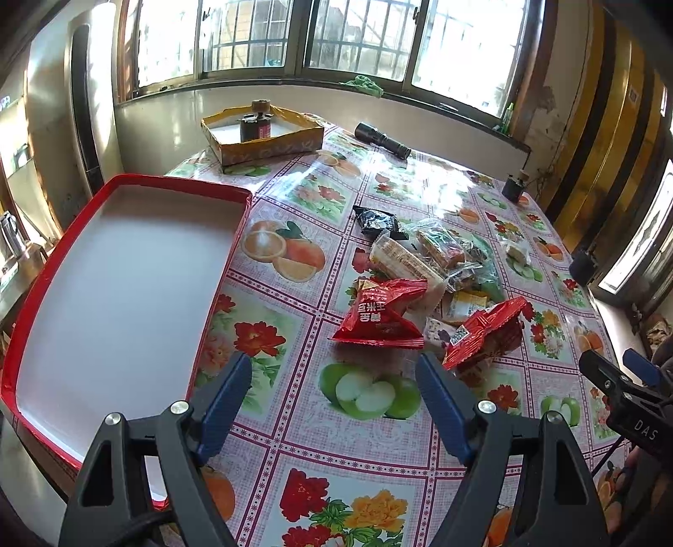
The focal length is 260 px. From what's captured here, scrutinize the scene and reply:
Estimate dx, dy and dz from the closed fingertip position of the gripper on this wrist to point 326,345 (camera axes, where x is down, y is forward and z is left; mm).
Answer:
(17, 89, 6)

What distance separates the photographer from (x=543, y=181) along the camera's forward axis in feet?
3.520

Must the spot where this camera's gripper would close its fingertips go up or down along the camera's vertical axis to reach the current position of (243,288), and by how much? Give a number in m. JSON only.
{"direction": "up", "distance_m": 0.032}

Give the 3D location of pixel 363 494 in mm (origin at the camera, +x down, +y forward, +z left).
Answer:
(147, 138, -21)

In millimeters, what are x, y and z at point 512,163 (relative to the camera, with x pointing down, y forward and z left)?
(-680, 1087, -1004)

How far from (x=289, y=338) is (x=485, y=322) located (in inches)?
6.14

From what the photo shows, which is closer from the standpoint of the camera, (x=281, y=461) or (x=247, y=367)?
(x=247, y=367)

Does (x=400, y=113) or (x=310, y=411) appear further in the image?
(x=400, y=113)

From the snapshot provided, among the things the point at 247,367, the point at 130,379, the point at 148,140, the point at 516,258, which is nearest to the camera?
the point at 247,367

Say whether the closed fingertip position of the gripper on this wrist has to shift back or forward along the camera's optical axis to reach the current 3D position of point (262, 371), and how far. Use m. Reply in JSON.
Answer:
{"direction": "forward", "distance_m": 0.059}

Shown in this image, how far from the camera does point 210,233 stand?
23.5 centimetres

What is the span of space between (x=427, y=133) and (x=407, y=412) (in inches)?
51.99

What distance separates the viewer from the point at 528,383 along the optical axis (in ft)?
0.689

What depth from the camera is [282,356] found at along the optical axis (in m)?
0.202

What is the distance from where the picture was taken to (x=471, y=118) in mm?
1048

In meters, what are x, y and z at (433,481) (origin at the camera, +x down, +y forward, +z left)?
(0.150, 0.145, -0.077)

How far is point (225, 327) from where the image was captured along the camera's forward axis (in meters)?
0.198

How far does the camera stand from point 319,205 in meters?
0.336

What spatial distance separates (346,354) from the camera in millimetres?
217

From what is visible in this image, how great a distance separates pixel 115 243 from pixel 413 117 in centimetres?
131.3

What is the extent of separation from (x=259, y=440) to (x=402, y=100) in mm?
1375

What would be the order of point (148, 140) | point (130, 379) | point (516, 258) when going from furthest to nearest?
point (148, 140) > point (516, 258) > point (130, 379)

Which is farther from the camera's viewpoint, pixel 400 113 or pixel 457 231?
pixel 400 113

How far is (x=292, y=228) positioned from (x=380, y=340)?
6.47 inches

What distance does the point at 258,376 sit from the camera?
0.186 meters

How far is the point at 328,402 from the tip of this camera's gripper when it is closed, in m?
0.079

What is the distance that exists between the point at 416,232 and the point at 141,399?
1.070 feet
